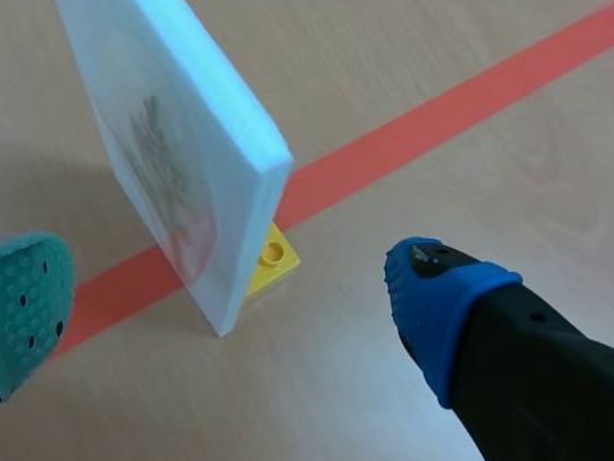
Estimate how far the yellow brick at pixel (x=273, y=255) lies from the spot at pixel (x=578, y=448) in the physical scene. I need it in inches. Around 5.3 inches.
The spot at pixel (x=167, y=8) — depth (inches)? Around 2.7 inches.
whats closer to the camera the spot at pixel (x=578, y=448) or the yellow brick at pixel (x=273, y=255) The spot at pixel (x=578, y=448).
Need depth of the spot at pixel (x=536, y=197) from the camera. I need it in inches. Around 9.0 inches.
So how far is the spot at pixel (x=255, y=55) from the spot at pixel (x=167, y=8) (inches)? Around 6.7 inches.
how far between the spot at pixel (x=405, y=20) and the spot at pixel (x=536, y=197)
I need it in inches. Around 4.0 inches.
